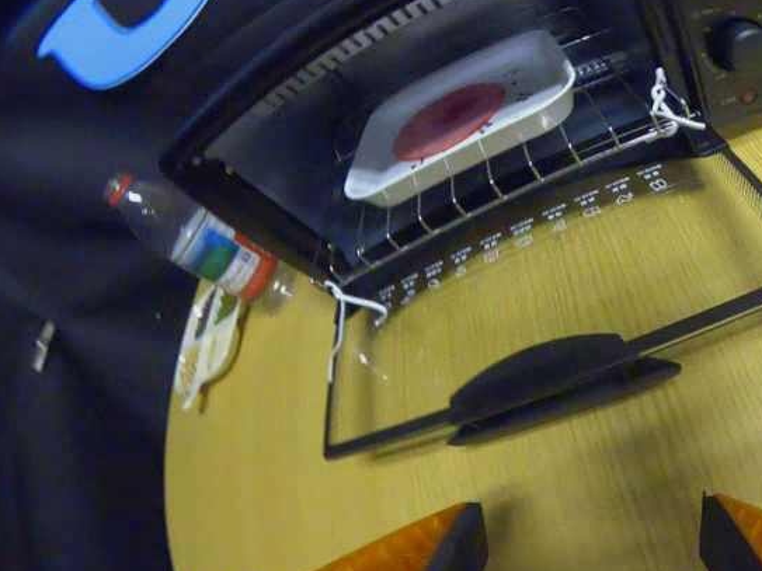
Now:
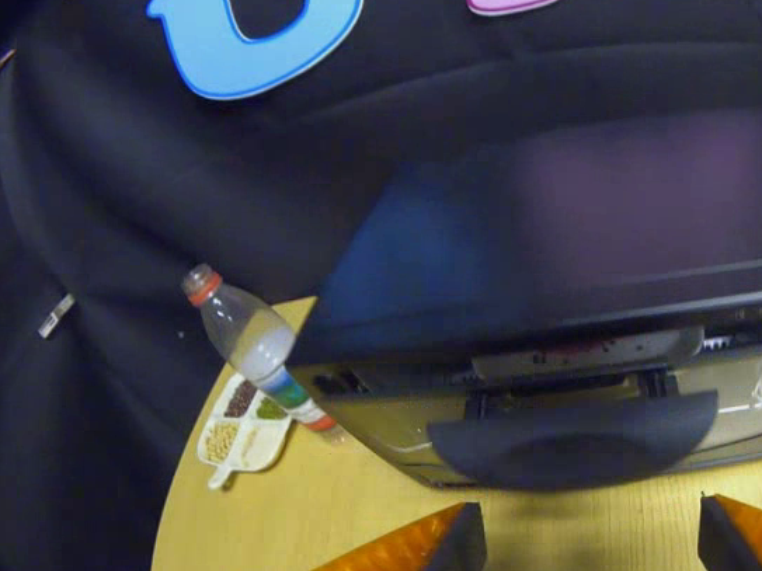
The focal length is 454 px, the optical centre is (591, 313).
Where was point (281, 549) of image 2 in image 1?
[248, 449]
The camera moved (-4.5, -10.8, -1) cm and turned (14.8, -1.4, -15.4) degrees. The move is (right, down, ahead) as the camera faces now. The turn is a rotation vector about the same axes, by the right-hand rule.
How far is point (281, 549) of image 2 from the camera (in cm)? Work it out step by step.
Match in image 1: (248, 449)
Lens distortion: too large to triangulate
Depth ≈ 25.0 cm
